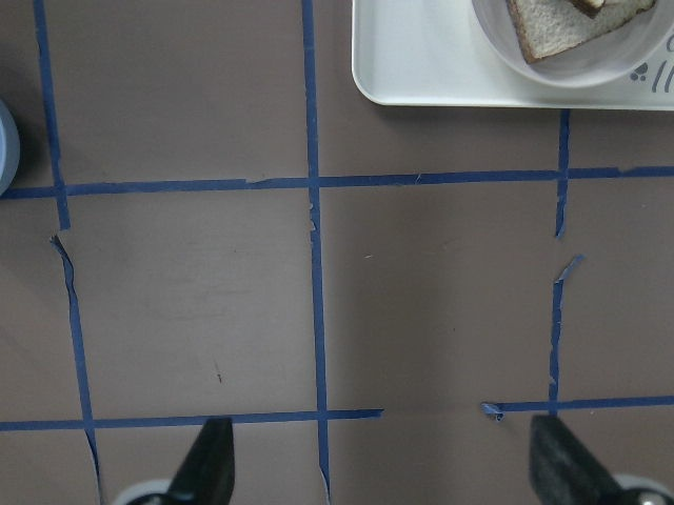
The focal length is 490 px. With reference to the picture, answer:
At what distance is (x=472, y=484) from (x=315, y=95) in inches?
17.01

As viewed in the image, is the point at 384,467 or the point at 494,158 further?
the point at 384,467

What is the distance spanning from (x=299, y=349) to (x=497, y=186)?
9.92 inches

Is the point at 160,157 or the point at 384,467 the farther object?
the point at 384,467

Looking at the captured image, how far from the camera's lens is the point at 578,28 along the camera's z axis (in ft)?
1.424

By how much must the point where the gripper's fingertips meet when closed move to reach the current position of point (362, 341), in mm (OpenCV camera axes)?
(11, 30, 332)

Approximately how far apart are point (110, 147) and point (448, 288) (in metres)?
0.350

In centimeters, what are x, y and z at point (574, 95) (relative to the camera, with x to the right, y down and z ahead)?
(22.1, -15.0, 45.9)

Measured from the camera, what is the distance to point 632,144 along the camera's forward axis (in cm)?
46.7

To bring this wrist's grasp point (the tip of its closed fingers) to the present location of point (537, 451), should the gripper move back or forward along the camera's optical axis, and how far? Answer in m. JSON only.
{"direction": "back", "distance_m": 0.020}

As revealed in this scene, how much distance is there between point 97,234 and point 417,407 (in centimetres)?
36.2

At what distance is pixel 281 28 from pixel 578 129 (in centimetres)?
29.4

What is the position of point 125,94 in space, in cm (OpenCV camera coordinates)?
(-19.7, -14.8, 44.9)

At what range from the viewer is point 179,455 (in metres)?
0.508

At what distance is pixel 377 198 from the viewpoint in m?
0.470

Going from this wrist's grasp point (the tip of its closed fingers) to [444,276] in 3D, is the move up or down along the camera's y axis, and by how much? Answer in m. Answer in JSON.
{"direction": "up", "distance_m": 0.036}

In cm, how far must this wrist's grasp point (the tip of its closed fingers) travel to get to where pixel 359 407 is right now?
35.9

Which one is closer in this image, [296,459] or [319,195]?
[319,195]

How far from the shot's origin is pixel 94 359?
48.9 centimetres

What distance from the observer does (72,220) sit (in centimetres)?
46.6

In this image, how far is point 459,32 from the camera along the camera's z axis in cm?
44.7

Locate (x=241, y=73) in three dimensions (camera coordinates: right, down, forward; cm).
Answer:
(-9.0, -16.7, 44.8)

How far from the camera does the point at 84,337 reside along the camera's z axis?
485 mm

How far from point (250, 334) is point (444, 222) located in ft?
0.728

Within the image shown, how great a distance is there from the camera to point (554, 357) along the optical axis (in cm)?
49.5
